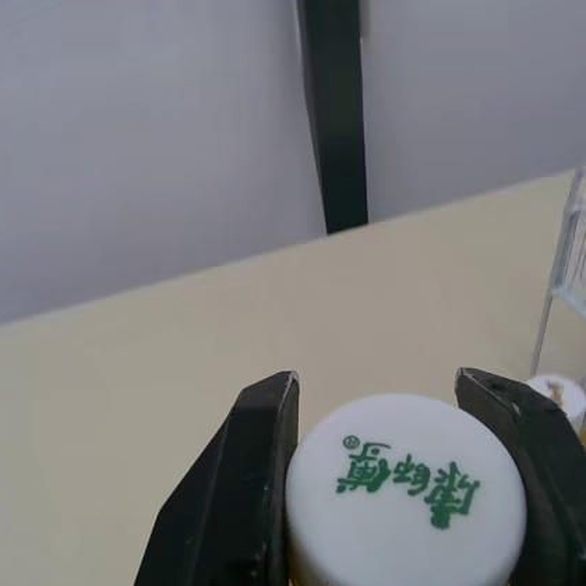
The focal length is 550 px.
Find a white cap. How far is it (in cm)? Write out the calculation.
Position in the image: (405, 494)
Edges: (289, 530), (523, 530)
Span in pixels = 523 - 289 = 234 px
Actual span ~ 2.8 cm
Distance = focal length * actual span / span in pixels = 550 * 2.8 / 234 = 6.6 cm
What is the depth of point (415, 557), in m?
0.06
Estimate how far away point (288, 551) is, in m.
0.07
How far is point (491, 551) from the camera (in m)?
0.06
